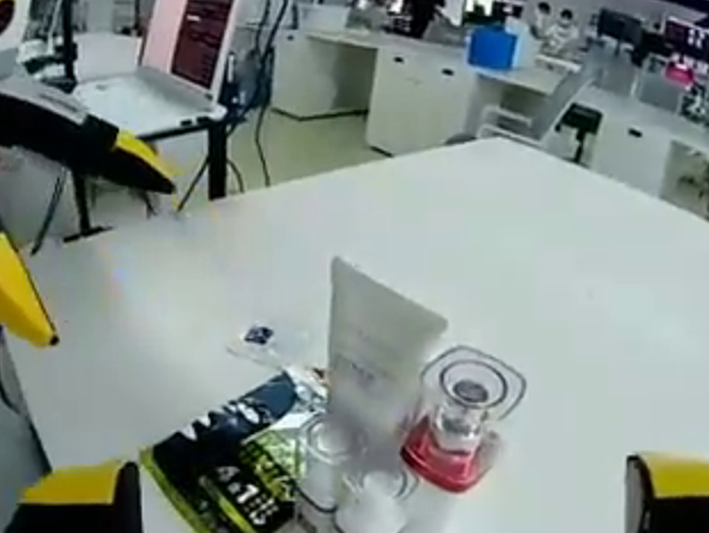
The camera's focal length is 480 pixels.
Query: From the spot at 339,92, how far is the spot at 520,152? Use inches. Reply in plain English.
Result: roughly 113.6 in
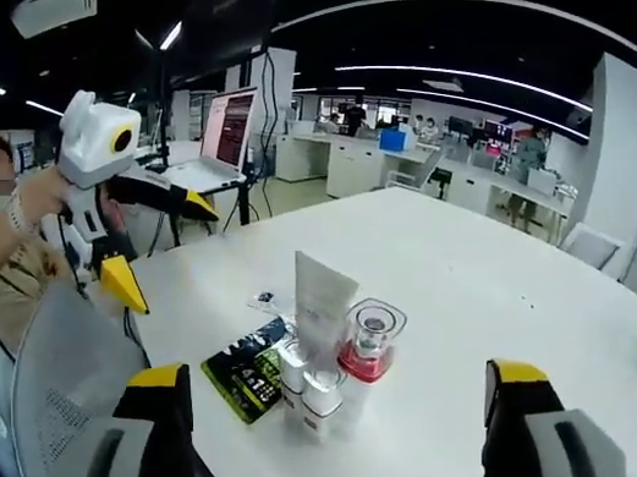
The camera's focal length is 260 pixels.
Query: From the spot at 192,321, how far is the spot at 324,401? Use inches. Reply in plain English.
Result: roughly 11.1 in
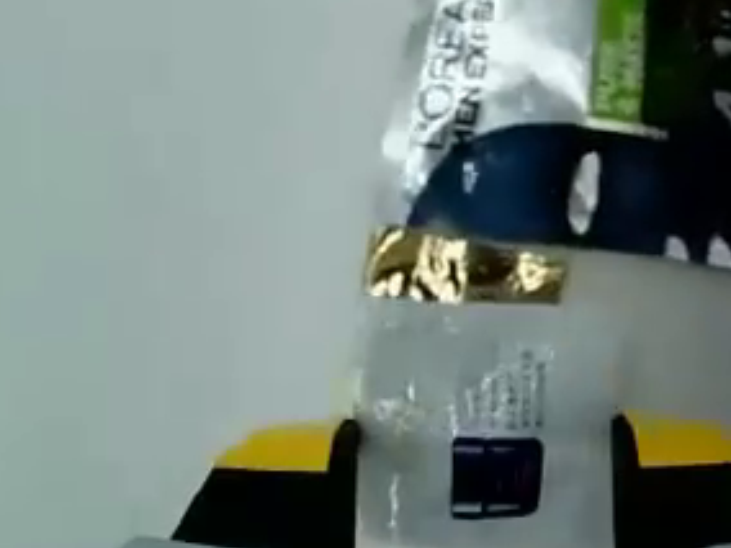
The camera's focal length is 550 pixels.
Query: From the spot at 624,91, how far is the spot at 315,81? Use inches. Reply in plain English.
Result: roughly 4.2 in
